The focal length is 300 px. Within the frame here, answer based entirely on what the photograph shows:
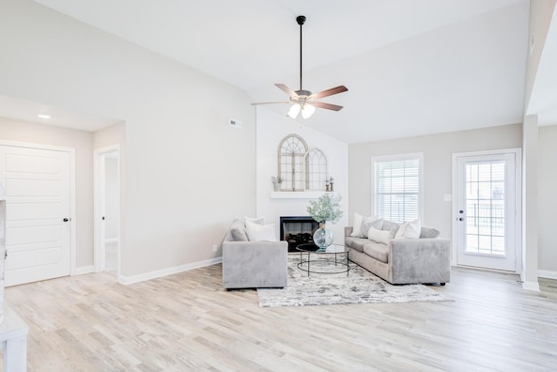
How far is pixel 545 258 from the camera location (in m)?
4.77

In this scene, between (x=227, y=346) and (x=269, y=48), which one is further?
(x=269, y=48)

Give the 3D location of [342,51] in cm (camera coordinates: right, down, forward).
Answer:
(94, -198, 446)

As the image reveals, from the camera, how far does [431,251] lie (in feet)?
14.1

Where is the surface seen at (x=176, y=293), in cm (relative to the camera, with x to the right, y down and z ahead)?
(-137, 143, 398)

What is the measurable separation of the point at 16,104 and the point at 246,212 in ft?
13.1

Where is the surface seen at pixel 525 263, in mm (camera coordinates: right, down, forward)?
(3442, 1080, 4233)

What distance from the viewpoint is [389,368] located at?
2287mm

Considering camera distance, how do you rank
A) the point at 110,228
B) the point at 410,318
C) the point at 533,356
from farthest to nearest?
the point at 110,228 → the point at 410,318 → the point at 533,356

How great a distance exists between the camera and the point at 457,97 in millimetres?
4700

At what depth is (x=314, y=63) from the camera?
15.9 ft

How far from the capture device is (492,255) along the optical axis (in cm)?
520

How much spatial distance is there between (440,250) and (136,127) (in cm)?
478

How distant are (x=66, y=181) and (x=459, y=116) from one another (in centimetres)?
663

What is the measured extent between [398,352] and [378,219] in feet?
11.1

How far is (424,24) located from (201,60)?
331 centimetres

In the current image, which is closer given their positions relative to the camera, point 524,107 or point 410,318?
point 410,318

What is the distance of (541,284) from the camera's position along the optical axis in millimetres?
4408

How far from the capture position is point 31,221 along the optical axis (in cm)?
445

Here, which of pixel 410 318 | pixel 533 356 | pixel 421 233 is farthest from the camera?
pixel 421 233

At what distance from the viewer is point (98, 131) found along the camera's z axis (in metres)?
5.01

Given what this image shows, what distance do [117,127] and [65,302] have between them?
250 cm

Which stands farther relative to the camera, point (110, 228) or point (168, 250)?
point (110, 228)
